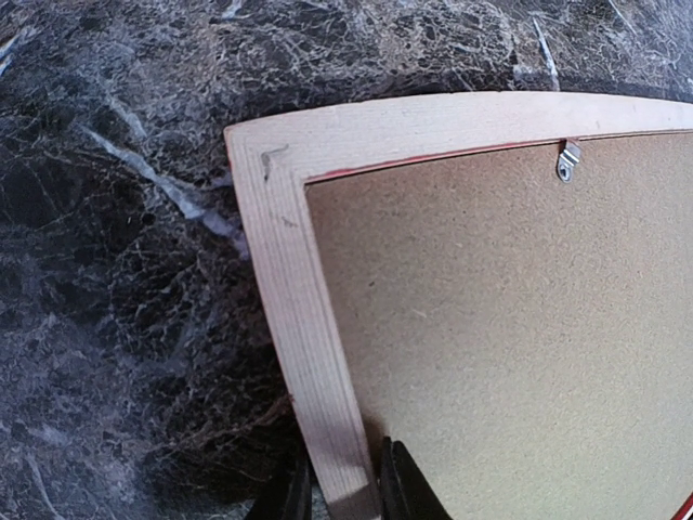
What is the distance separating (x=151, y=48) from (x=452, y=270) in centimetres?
11.0

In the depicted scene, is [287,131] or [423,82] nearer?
[287,131]

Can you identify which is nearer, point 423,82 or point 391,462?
point 391,462

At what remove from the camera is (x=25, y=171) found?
0.261ft

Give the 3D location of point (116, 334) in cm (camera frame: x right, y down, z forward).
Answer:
(-6.0, 2.0, 8.8)

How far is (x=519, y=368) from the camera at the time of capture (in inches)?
4.20

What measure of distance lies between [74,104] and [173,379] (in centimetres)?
8.5

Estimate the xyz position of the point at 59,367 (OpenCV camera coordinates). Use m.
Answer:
(-0.080, 0.031, 0.083)

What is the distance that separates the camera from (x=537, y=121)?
0.102 meters

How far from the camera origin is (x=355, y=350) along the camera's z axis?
3.77 inches

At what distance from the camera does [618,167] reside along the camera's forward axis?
0.388 ft

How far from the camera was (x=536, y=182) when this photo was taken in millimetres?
108

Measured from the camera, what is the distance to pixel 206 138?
93 millimetres

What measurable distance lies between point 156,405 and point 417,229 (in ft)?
0.290

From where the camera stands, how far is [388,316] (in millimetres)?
98

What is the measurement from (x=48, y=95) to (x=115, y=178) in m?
0.038

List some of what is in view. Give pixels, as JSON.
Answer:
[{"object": "small metal hanger", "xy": [565, 160]}]
